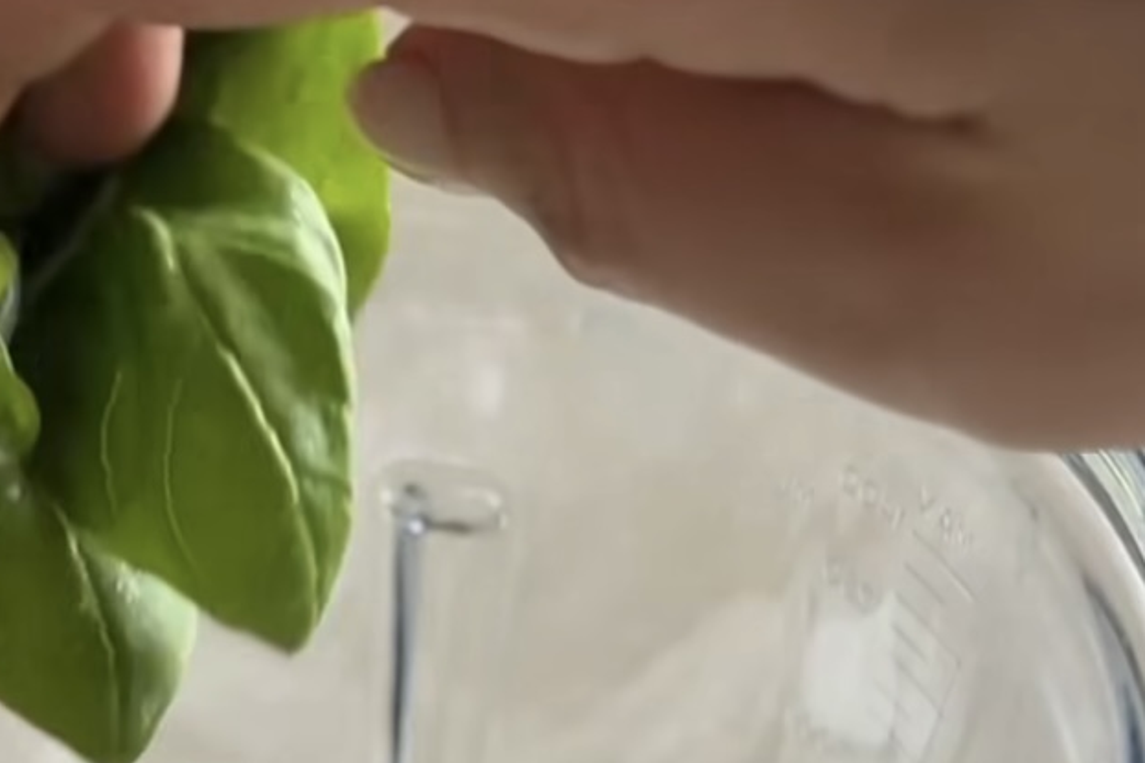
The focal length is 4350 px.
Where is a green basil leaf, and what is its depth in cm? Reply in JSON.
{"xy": [206, 383], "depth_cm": 39.1}
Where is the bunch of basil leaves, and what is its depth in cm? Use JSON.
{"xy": [78, 364], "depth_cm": 39.8}
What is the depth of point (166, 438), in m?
0.39
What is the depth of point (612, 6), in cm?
35.2
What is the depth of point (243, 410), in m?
0.39
